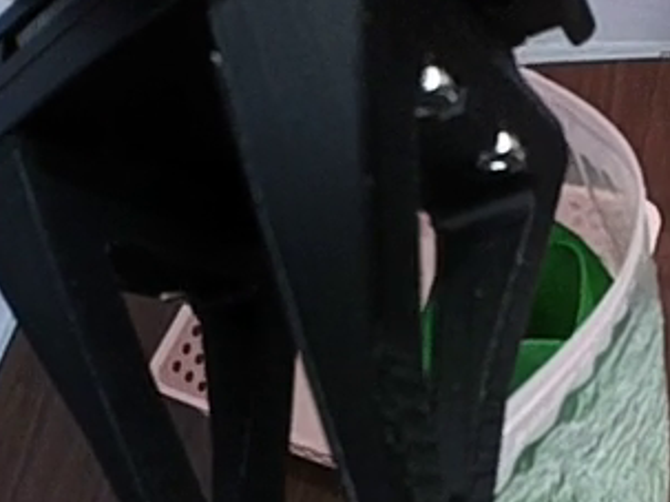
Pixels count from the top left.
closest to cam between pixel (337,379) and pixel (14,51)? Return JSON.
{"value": "pixel (337,379)"}
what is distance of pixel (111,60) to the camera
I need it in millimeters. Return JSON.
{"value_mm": 92}
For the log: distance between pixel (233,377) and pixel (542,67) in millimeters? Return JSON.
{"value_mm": 597}
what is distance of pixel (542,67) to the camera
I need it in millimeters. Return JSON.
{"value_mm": 653}
